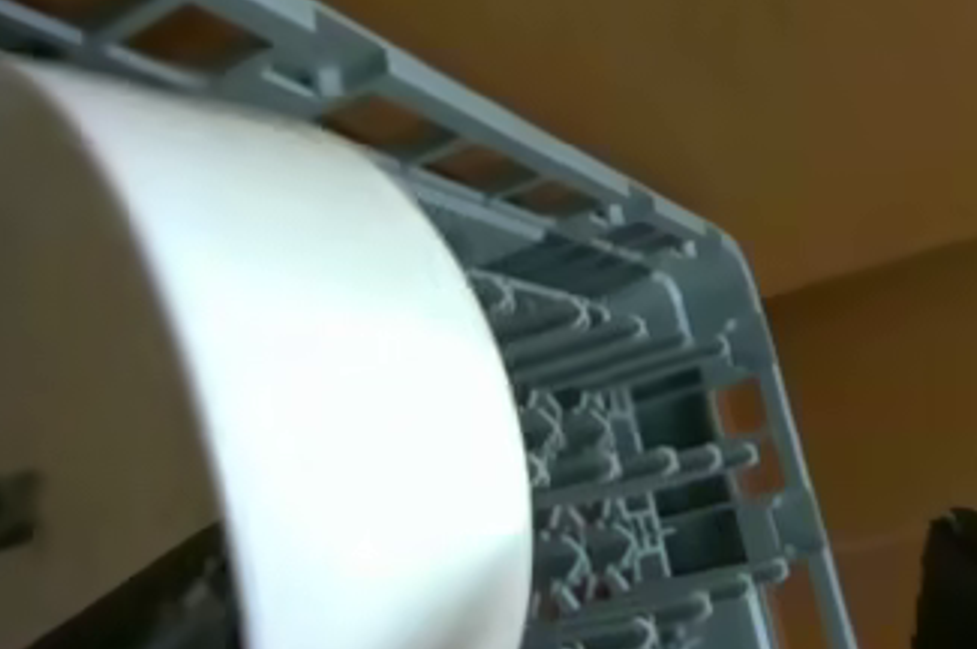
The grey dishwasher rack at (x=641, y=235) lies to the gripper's right.
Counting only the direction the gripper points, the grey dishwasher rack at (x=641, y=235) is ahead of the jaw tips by 32.8 centimeters.
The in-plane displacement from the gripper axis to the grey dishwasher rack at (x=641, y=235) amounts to 1.6 centimeters to the right and 12.9 centimeters down.
